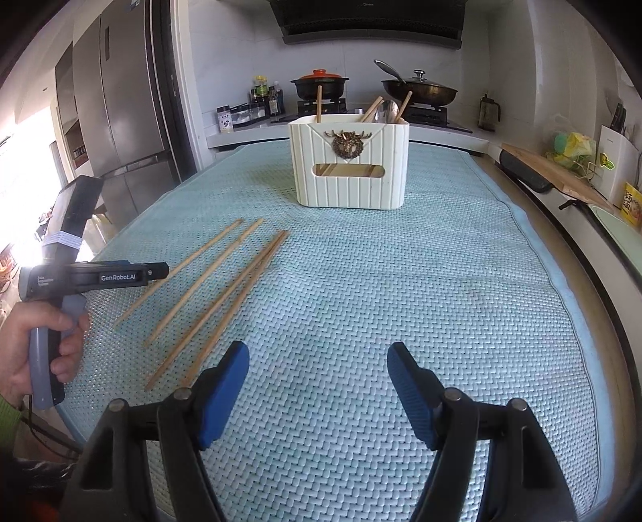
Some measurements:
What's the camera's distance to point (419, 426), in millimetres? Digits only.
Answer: 70
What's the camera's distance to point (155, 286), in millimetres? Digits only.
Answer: 250
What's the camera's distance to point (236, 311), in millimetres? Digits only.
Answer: 213
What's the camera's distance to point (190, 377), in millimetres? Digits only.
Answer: 161
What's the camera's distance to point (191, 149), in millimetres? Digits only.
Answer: 762
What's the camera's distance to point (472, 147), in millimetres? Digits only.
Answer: 585
